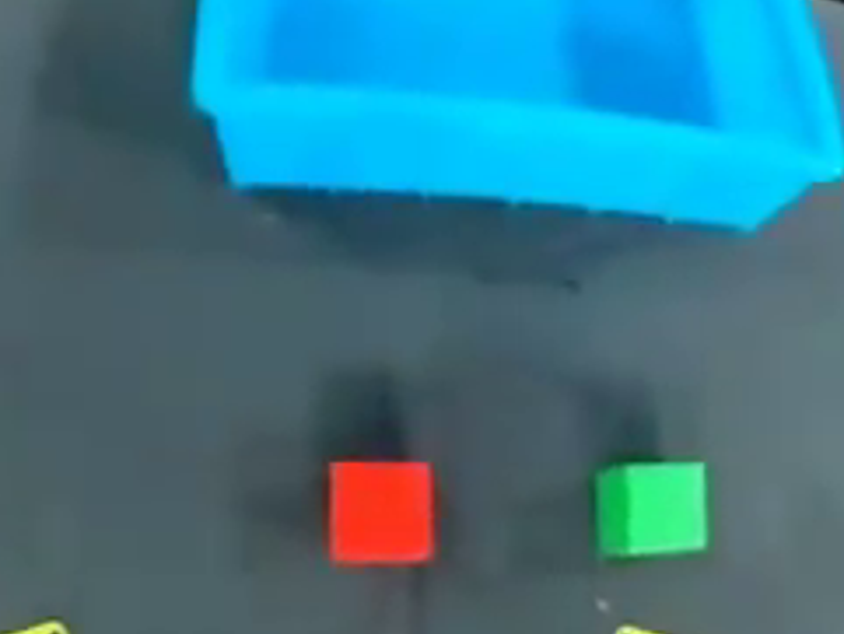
In a copy of this image mirrored left-to-right, is the green cube at pixel (646, 499) to the left or right of the red cube at pixel (383, 499)? Left
If the red cube at pixel (383, 499) and the green cube at pixel (646, 499) swapped places, on which side of the red cube at pixel (383, 499) would the green cube at pixel (646, 499) then be in the image, right or left? Left
